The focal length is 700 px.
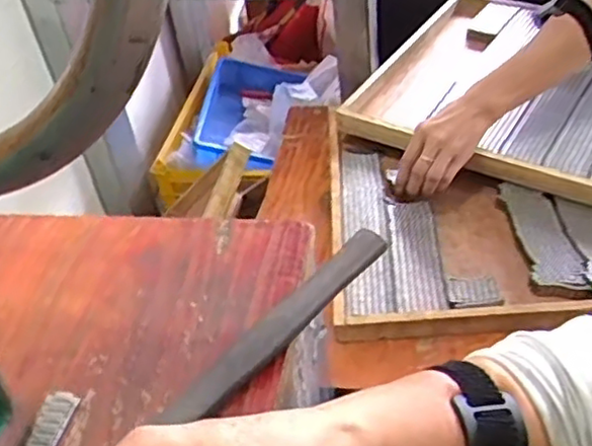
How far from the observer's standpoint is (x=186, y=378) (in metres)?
0.446

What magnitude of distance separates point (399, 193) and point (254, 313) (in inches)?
16.55

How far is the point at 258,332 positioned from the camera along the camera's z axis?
1.417 feet

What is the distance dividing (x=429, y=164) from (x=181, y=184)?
66.0 cm

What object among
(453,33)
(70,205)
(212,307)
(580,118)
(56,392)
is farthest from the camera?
(70,205)

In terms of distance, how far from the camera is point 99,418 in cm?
42.7

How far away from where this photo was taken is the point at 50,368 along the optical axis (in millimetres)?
457

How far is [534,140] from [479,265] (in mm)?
198

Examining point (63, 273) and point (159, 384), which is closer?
point (159, 384)

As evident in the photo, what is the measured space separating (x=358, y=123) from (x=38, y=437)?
0.633 metres

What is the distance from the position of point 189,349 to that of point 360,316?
0.290m

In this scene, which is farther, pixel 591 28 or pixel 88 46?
pixel 591 28

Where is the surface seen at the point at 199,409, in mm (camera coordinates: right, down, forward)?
(-55, 107, 403)

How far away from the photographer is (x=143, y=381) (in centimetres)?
44.5

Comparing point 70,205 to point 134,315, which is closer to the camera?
point 134,315

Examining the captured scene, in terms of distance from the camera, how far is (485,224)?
830 mm

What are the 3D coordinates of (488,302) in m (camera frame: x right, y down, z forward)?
(0.199, 0.082, 0.714)

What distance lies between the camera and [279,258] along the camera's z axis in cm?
51.7

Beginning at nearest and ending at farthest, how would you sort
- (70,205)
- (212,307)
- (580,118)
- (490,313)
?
(212,307) → (490,313) → (580,118) → (70,205)

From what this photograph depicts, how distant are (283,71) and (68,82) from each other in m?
1.370

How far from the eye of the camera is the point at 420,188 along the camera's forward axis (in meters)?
0.826

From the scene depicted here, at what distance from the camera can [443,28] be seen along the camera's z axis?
115.3 centimetres

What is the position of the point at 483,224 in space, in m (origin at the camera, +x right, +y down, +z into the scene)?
(0.224, 0.002, 0.832)
